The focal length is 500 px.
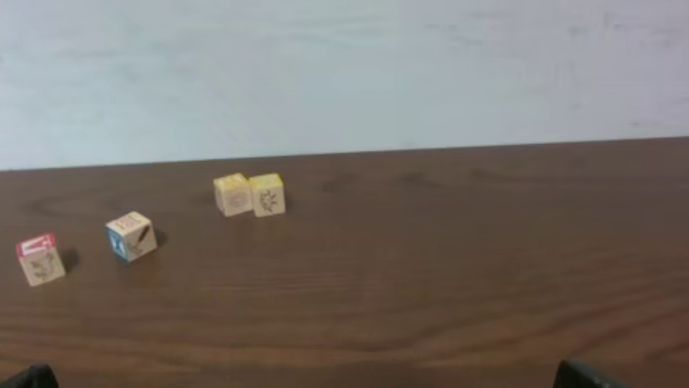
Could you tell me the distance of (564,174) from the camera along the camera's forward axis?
54.1 centimetres

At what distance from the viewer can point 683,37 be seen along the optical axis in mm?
564

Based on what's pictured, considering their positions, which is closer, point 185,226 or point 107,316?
point 107,316

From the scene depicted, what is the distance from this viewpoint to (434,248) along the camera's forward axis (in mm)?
428

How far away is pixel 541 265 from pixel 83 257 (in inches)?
15.41

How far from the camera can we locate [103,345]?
1.074ft

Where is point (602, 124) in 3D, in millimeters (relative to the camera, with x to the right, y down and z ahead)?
(294, -78, 604)

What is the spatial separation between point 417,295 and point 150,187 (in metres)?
0.333

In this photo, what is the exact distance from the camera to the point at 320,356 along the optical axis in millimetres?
321

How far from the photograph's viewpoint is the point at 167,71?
55.1 centimetres

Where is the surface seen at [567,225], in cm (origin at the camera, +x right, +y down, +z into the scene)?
(19.5, 2.9, 45.6)

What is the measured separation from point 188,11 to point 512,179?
15.13 inches

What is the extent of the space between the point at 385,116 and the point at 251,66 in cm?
16.3

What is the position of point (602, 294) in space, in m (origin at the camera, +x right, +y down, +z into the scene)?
(0.186, 0.073, 0.373)

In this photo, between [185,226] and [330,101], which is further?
[330,101]

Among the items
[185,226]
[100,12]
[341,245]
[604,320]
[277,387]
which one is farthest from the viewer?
[100,12]

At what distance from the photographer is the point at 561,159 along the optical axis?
57.5 cm

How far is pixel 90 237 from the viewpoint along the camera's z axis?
454 mm

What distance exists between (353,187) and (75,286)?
0.284 metres

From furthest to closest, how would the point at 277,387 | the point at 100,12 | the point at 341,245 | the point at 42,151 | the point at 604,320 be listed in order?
1. the point at 42,151
2. the point at 100,12
3. the point at 341,245
4. the point at 604,320
5. the point at 277,387

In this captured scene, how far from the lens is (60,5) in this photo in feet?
1.689

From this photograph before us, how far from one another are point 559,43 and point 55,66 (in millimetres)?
557
